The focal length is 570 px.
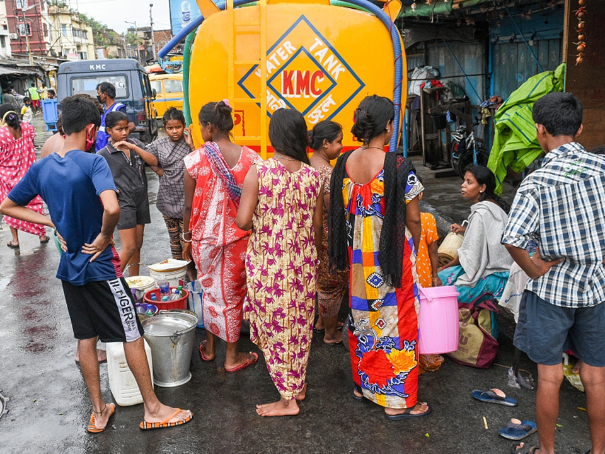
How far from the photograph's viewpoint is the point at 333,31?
432cm

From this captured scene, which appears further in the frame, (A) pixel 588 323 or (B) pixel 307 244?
(B) pixel 307 244

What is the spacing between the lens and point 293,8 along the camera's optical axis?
14.2 ft

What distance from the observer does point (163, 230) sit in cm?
772

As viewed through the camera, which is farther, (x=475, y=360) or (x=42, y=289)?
(x=42, y=289)

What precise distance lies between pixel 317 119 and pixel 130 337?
2152 mm

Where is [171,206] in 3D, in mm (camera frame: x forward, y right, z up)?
(4989, -1136, 177)

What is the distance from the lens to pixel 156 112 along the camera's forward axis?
18.3 m

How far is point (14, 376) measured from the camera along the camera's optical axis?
4.03m

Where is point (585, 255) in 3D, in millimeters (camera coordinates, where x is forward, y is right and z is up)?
(2466, 1230, -122)

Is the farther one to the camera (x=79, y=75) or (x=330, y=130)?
(x=79, y=75)

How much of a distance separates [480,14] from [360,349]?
602 centimetres

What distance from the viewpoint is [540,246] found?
2.56 meters

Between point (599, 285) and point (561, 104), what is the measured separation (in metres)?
0.82

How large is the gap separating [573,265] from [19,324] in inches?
173

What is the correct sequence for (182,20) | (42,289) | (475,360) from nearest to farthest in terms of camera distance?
(475,360) → (42,289) → (182,20)

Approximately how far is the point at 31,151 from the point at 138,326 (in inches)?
204

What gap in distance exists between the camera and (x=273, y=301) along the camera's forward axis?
3.24 metres

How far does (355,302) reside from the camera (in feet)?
10.6

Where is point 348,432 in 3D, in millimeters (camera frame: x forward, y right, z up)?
(3169, 257, -1140)

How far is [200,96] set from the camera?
173 inches

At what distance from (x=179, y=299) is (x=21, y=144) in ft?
13.7

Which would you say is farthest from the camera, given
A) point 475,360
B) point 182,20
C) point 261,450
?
point 182,20
